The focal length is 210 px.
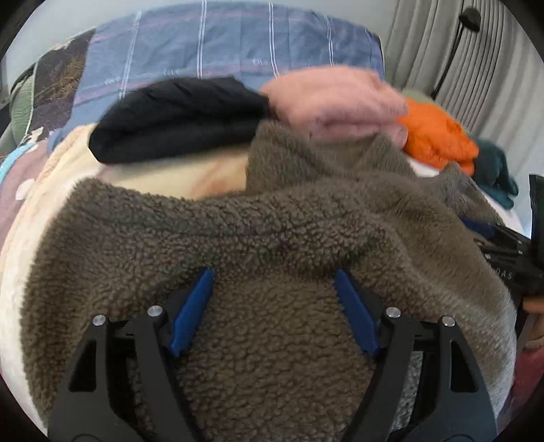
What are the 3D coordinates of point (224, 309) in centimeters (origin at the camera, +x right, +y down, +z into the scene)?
(-2.4, 4.8, 10.1)

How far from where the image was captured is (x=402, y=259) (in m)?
0.106

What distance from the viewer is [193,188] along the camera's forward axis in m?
0.218

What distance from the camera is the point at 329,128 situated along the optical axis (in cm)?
27.6

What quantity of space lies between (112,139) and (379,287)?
0.986ft

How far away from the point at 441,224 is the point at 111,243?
0.235 m

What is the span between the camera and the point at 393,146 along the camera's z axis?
0.791 feet

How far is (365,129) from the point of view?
0.954ft

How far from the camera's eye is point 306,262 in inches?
4.65

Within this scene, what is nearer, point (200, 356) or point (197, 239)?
point (200, 356)

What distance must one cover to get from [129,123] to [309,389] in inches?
11.34

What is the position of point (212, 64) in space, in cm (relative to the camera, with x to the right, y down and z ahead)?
(-23.9, -61.7, 66.1)

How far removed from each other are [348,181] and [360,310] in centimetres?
11.5

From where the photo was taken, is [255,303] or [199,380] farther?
[255,303]

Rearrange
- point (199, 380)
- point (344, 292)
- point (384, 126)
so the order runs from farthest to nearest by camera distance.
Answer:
point (384, 126), point (344, 292), point (199, 380)

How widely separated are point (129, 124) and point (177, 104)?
6.4 centimetres

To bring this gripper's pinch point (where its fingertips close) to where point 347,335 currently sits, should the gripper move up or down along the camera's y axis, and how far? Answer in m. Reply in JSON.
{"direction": "down", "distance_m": 0.024}

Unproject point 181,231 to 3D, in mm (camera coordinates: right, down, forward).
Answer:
(-49, 8, 107)

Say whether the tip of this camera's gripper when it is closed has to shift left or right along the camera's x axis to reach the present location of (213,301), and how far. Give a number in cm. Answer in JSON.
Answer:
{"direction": "left", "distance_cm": 3.1}

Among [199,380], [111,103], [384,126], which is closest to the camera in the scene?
[199,380]

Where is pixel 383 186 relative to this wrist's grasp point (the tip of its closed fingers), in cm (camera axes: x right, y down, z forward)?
(9.7, -6.1, 3.1)

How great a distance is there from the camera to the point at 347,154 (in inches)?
9.37

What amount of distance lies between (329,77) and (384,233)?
12.62 inches

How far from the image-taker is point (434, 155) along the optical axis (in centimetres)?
29.7

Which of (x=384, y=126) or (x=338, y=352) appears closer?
(x=338, y=352)

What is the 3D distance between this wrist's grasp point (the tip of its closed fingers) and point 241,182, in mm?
128

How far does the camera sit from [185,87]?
201 millimetres
